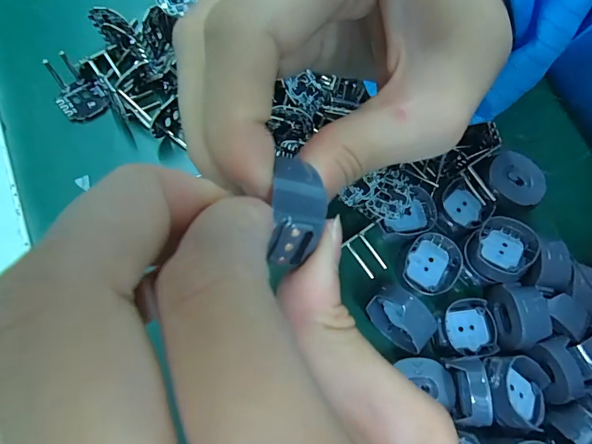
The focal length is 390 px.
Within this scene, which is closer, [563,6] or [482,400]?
[563,6]

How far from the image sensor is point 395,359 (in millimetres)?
158

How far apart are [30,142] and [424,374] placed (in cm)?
20.6

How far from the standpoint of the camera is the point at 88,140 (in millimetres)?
189

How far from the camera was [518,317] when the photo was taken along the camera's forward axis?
16.5 cm

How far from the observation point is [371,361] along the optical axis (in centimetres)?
8.4

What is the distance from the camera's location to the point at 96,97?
0.637 feet

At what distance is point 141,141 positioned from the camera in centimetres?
19.4

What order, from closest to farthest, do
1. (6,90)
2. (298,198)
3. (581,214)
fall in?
(298,198), (6,90), (581,214)

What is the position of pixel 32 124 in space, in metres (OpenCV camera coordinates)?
(-0.127, -0.047, 0.186)

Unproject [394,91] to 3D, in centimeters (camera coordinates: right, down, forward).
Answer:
(2.8, -3.7, 10.8)

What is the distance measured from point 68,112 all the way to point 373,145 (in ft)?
0.53

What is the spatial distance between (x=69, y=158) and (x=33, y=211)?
0.03m

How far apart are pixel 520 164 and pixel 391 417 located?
15.7cm

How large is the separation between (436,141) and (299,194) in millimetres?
46

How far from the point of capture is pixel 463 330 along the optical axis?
172 mm

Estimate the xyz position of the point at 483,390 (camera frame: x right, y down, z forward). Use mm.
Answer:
(71, 64, 148)

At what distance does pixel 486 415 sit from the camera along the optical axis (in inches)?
5.66

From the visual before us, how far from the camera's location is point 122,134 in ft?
0.63

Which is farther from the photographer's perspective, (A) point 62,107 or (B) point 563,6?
(A) point 62,107

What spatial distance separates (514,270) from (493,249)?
1.3cm

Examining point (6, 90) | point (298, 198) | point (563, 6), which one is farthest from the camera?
point (6, 90)

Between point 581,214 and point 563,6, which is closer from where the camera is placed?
point 563,6
